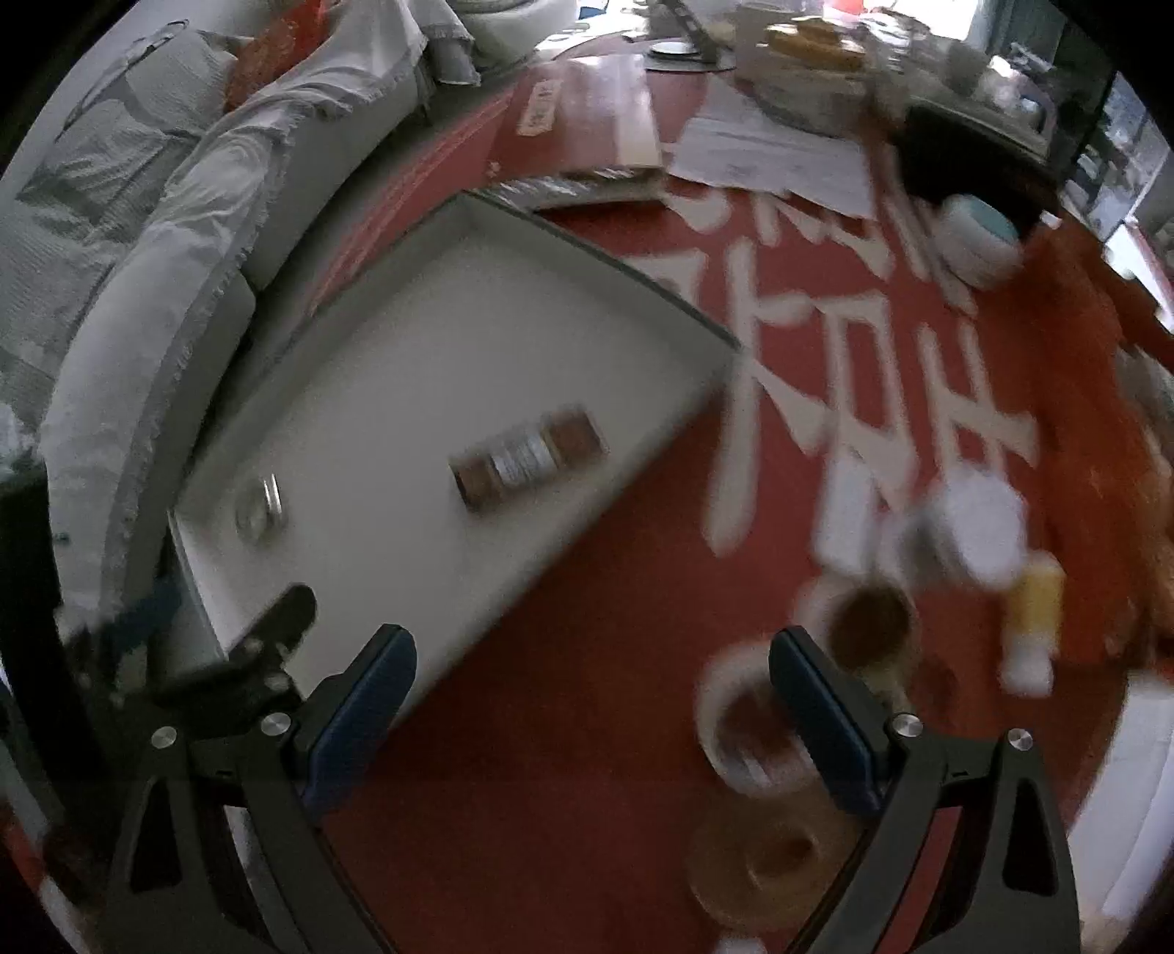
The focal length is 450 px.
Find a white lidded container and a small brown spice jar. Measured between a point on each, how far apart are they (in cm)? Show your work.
White lidded container: pixel (980, 525), depth ~ 10.8 cm
Small brown spice jar: pixel (529, 456), depth ~ 19.3 cm
Offset in the image plane ~ 15.8 cm
Depth offset = 19.3 - 10.8 = 8.5 cm
Straight-line distance = sqrt(offset in the image plane**2 + depth offset**2) = sqrt(15.8**2 + 8.5**2) = 17.9 cm
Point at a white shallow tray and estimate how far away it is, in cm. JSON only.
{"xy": [353, 558], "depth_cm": 20.1}
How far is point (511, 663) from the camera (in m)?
0.184
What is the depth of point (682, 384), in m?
0.205
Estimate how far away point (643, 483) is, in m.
0.197
